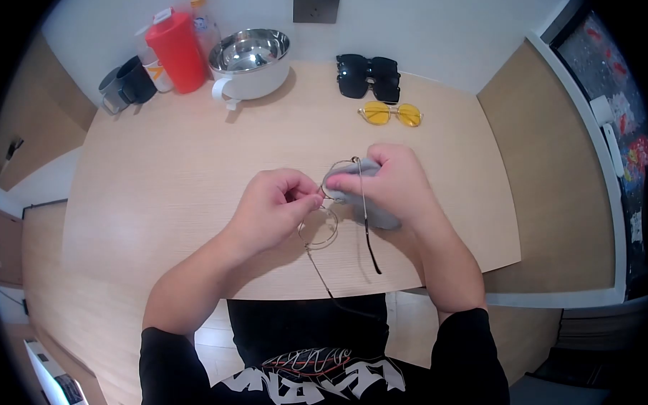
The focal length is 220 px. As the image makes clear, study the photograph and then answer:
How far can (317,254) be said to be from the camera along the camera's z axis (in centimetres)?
32.8

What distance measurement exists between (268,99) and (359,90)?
7.49 inches

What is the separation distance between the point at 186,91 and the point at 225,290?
424 mm

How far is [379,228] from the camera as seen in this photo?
1.136 ft

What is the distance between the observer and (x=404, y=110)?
409 mm

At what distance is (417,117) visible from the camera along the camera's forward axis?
1.377 ft

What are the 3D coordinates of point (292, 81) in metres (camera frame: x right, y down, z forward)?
(-0.065, -0.256, 0.413)

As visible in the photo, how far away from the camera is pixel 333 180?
25.6 centimetres

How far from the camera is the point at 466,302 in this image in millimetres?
258

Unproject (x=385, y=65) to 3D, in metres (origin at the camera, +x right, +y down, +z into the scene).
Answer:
(0.145, -0.328, 0.435)

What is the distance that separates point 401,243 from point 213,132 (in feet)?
1.281

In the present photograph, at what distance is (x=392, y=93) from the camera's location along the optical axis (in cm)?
43.4

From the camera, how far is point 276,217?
8.62 inches

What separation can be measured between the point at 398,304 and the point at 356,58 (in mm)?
1161

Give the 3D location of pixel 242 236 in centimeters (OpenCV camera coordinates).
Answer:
(-8.4, 3.4, 21.4)

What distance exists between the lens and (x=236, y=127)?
1.223 feet
